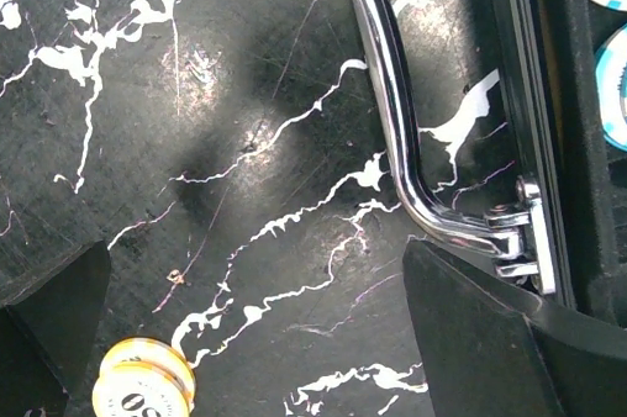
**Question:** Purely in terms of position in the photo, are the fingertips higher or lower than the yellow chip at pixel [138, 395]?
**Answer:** higher

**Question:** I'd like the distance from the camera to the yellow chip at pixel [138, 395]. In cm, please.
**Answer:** 21.1

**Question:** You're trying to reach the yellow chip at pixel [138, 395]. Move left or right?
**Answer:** left

